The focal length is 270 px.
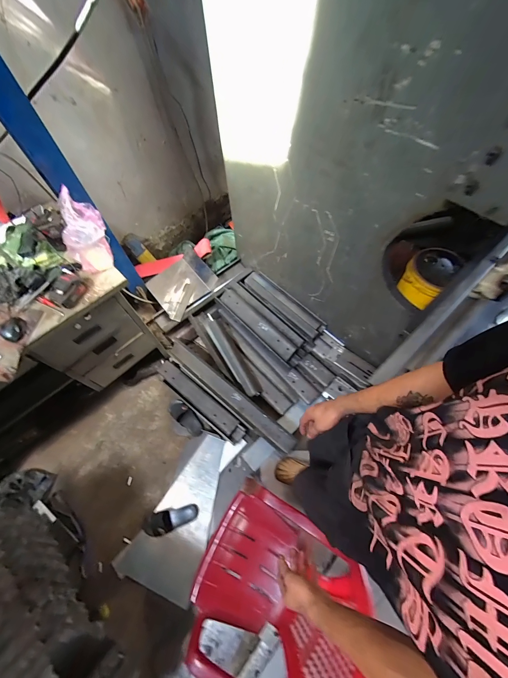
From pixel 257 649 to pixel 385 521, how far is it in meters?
1.264

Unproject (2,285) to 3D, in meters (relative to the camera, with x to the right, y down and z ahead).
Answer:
(-0.902, -0.193, 0.971)

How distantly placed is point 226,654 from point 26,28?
7.721 ft

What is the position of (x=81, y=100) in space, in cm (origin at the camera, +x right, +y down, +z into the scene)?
(-70.4, -97.6, 110.8)

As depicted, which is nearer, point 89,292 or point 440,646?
point 440,646

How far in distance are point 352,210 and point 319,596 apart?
1030 millimetres

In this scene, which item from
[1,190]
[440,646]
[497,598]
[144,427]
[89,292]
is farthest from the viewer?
[144,427]

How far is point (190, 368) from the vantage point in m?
1.578

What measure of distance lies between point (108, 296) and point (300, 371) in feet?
3.306

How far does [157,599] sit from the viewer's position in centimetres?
116.2

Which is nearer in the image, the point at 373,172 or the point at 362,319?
the point at 373,172

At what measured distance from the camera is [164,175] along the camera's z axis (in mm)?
1604

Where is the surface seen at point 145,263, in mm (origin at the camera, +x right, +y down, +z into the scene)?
(-699, -486, 1742)

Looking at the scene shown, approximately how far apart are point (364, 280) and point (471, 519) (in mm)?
1040

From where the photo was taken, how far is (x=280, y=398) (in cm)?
150.1

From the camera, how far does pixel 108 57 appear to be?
1055mm

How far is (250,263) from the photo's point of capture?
5.901 feet

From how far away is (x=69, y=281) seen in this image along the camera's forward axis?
3.083 ft

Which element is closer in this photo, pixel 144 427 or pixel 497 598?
pixel 497 598

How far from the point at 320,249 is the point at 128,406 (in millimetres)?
1343

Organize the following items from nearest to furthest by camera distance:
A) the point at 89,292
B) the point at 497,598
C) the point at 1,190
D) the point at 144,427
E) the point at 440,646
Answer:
the point at 497,598
the point at 440,646
the point at 89,292
the point at 1,190
the point at 144,427

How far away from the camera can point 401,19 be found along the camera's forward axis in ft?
1.560

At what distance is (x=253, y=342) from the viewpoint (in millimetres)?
1589
